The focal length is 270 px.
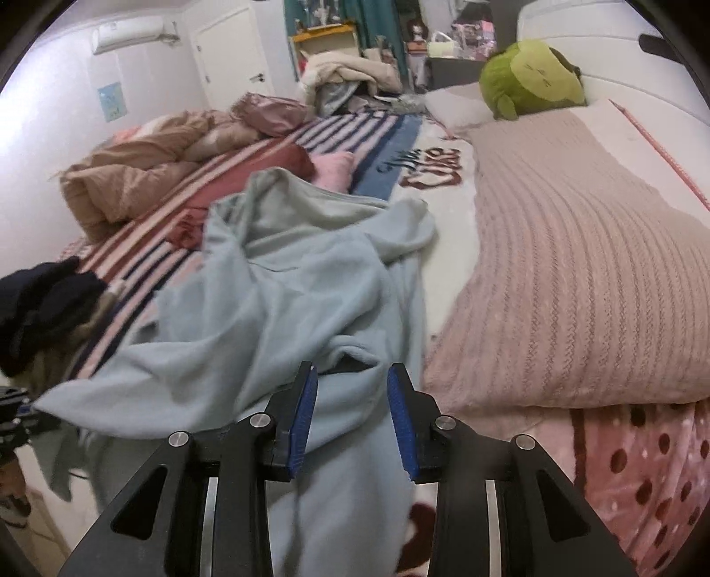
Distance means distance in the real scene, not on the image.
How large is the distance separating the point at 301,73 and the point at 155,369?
3017 millimetres

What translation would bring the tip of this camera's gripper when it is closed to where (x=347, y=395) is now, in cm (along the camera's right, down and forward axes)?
(-0.3, 2.1, 3.1)

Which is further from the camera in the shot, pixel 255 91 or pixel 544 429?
pixel 255 91

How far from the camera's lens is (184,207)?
0.552 m

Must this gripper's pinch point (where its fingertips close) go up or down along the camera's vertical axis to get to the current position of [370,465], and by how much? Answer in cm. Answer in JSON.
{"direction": "down", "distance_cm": 6.0}

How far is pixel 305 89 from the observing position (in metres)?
1.327

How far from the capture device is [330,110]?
1.462 meters

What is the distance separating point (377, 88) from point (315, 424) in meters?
1.935

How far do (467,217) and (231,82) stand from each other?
3558 mm

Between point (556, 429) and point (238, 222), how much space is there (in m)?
0.384

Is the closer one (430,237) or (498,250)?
(498,250)

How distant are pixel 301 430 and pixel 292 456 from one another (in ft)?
0.046

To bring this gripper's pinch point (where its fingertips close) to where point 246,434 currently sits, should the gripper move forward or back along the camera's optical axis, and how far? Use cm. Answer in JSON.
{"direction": "back", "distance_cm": 6.2}

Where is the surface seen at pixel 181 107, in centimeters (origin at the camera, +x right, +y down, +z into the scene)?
(-196.6, -226.8, 212.2)

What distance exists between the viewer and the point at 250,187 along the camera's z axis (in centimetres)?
32.3

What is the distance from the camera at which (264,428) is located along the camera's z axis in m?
0.071

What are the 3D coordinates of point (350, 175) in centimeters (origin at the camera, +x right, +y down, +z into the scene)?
(0.1, -21.7, 43.5)

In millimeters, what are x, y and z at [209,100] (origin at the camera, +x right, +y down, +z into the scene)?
(-1800, -2573, 2434)

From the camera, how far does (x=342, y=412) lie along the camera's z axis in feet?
0.519

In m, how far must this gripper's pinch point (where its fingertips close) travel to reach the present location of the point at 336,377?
0.050

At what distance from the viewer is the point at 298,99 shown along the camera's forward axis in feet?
4.630

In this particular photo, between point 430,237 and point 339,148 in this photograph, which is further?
point 339,148

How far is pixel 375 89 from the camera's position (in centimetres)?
139.5

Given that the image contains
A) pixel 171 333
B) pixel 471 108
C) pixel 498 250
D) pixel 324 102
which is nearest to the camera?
pixel 498 250

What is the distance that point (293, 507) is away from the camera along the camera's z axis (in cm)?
12.6

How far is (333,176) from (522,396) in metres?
0.377

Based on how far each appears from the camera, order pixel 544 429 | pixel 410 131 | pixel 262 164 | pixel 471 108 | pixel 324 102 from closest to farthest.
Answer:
pixel 544 429
pixel 262 164
pixel 471 108
pixel 410 131
pixel 324 102
